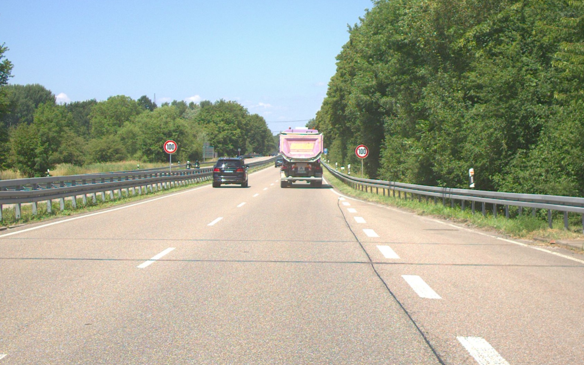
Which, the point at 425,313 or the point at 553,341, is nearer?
the point at 553,341

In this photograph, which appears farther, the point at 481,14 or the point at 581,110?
the point at 481,14

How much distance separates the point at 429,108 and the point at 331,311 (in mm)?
33236

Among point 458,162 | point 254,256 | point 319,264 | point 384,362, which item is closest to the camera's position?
point 384,362

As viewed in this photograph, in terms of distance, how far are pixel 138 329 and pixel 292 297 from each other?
10.4 ft

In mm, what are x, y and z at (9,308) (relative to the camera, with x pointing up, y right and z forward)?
(-1301, -2942, 12385)

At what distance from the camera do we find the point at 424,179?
5050cm

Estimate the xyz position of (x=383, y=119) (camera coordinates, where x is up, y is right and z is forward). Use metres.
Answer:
(3.47, 5.03, 65.73)

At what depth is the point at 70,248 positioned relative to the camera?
20.8 meters

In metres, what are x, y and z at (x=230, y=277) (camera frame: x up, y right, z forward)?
(-1.27, -0.82, 16.05)

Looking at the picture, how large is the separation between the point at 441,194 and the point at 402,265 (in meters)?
21.6

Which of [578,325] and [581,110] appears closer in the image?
[578,325]

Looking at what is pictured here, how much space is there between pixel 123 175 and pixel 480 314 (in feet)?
116

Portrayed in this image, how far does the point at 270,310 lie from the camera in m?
12.5

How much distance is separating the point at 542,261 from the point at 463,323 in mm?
8323

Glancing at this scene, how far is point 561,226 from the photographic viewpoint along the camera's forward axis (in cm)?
2651

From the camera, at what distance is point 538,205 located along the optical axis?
27.9m

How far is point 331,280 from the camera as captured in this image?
629 inches

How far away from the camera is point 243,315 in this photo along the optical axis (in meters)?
12.2

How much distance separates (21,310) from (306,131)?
2574 inches

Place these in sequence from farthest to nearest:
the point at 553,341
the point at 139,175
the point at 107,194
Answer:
1. the point at 139,175
2. the point at 107,194
3. the point at 553,341

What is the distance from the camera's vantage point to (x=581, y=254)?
2152 centimetres

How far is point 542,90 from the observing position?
109 feet
